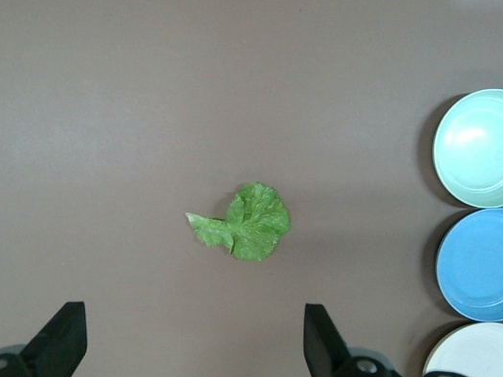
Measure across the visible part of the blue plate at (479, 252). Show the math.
Actual size ≈ 19.3 cm
Opposite edges: (478, 210), (478, 320)
Apparent size = 320 − 210 = 110 px
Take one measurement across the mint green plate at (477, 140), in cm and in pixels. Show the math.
Actual size ≈ 19.1 cm
Opposite edges: (477, 91), (477, 206)
Apparent size = 206 − 91 = 115 px
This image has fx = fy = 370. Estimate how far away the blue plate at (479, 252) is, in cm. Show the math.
Depth = focal length × actual size ÷ apparent size = 370 × 19.3 ÷ 110 = 64.9 cm
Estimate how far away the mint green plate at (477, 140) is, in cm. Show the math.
Depth = focal length × actual size ÷ apparent size = 370 × 19.1 ÷ 115 = 61.5 cm
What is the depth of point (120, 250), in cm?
62.0
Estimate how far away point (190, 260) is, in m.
0.627
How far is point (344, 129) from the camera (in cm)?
62.5
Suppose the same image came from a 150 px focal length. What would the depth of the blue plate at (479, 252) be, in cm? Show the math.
Depth = focal length × actual size ÷ apparent size = 150 × 19.3 ÷ 110 = 26.3 cm
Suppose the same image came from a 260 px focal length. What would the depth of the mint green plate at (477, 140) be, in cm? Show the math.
Depth = focal length × actual size ÷ apparent size = 260 × 19.1 ÷ 115 = 43.2 cm
